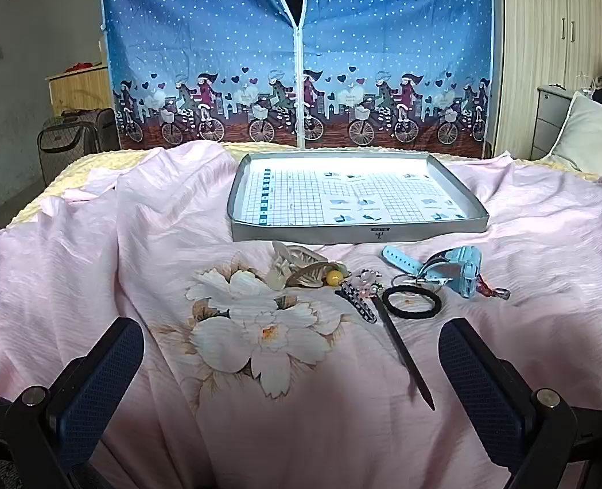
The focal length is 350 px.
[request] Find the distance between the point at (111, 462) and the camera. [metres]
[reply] 0.154 m
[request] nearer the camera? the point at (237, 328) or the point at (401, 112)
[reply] the point at (237, 328)
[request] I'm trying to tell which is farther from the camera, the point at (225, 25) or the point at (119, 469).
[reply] the point at (225, 25)
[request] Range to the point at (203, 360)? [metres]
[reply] 0.222 m
